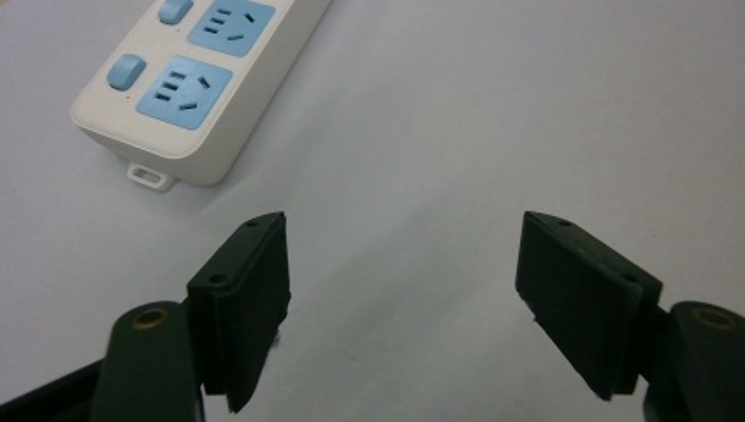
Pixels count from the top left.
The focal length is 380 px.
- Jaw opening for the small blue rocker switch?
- approximately 1.4 cm
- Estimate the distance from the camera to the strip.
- approximately 17.2 cm
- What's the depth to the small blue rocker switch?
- approximately 17.4 cm
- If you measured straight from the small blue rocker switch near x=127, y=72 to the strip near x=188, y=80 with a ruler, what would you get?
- approximately 2.9 cm
